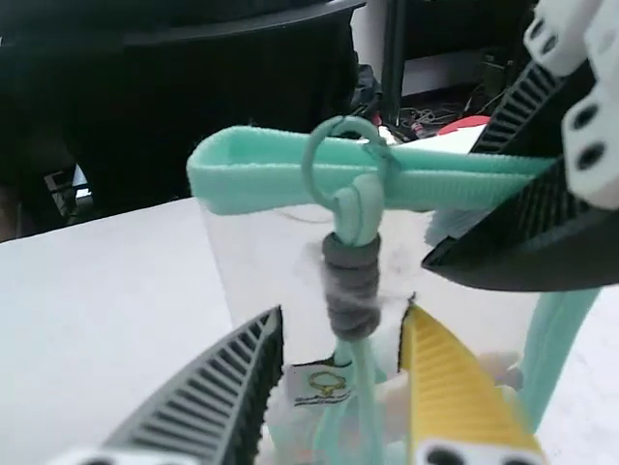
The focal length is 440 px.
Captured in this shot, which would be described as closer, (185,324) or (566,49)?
(566,49)

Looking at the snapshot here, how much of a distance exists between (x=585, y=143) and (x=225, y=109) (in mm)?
626

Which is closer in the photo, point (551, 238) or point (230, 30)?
point (551, 238)

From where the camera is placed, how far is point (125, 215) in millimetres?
488

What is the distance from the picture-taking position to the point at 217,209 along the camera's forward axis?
0.409 ft

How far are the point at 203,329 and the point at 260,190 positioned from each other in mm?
260

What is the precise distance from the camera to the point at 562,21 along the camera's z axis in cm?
12.8

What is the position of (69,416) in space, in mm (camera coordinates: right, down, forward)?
(-165, 126, 300)

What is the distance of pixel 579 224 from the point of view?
0.097 metres

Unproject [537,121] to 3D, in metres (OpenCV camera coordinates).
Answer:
(0.075, -0.037, 0.145)

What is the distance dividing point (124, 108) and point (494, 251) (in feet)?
2.054

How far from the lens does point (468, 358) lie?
0.104 meters

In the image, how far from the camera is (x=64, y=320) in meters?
0.371

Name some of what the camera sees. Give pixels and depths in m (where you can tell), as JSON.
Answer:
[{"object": "teal zip", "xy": [463, 178], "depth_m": 0.128}, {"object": "pull cord", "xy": [354, 207]}, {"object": "grey bead", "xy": [354, 286]}]

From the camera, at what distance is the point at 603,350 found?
31.4cm

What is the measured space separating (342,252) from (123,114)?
0.605m

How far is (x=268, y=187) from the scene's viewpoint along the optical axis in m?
0.120

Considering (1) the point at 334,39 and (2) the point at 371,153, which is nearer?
(2) the point at 371,153
